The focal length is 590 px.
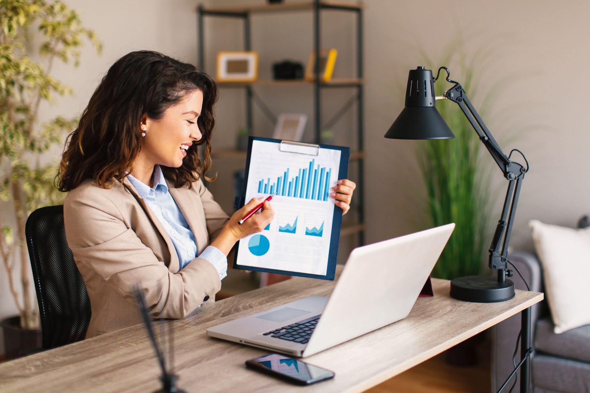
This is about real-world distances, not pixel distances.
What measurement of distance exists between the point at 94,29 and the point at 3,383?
265 cm

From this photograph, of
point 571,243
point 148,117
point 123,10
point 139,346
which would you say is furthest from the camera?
point 123,10

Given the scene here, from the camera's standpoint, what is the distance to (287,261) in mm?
1597

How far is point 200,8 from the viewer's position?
12.4 feet

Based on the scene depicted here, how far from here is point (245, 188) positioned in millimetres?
1627

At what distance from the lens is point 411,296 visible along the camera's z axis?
4.42ft

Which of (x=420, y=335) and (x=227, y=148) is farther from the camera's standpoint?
(x=227, y=148)

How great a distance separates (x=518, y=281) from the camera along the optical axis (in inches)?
95.7

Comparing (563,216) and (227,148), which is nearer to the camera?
(563,216)

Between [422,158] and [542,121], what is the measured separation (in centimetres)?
63

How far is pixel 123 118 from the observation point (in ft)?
4.98

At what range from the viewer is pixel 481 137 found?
1.61 meters

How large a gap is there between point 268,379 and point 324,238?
0.58 meters

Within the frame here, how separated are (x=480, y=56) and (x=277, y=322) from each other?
2.27 metres

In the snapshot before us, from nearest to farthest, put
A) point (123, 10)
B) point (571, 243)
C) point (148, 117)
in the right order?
1. point (148, 117)
2. point (571, 243)
3. point (123, 10)

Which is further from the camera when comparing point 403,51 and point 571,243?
point 403,51

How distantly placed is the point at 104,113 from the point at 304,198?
56 cm

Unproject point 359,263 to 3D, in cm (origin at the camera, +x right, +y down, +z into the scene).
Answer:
(12, 12, 108)

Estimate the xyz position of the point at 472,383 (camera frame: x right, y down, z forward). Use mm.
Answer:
(821, 867, 2742)

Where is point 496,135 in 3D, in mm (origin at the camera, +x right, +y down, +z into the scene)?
(1058, -319, 3115)

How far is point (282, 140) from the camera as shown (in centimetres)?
159

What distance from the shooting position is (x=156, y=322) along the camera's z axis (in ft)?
4.68

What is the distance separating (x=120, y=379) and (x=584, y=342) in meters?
1.86
